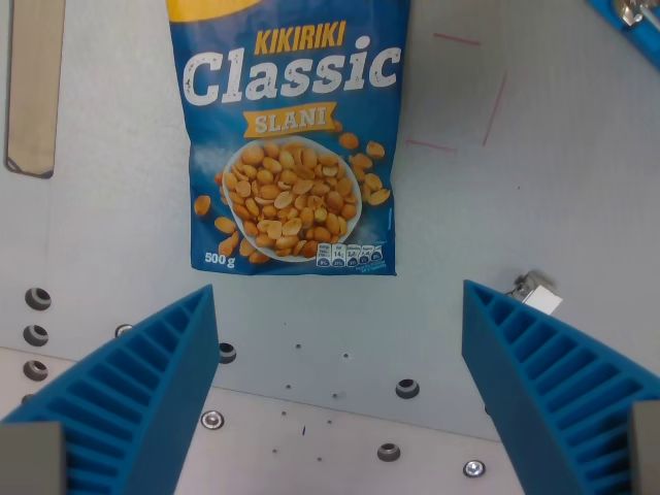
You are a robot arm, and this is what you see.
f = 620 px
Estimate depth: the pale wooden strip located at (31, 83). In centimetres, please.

31.1 cm

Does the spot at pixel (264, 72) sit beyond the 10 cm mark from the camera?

Yes

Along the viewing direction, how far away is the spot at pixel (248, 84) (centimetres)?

30.1 cm

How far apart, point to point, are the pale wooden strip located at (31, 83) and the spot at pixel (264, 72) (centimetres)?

11.7 cm

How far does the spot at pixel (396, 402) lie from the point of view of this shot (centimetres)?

39.5 cm

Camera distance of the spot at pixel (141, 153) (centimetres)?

32.7 cm

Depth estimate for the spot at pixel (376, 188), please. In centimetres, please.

31.7 cm

